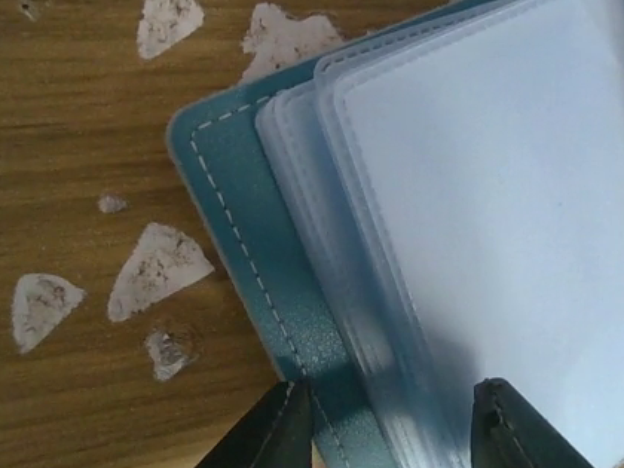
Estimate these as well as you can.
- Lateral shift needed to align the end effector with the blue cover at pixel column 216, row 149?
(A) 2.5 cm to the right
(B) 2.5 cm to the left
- B
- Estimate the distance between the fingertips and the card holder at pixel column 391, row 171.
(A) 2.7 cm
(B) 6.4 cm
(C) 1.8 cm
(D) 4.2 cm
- D
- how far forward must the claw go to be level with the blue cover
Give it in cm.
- 0.6 cm
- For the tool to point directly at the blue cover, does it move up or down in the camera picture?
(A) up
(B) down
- A
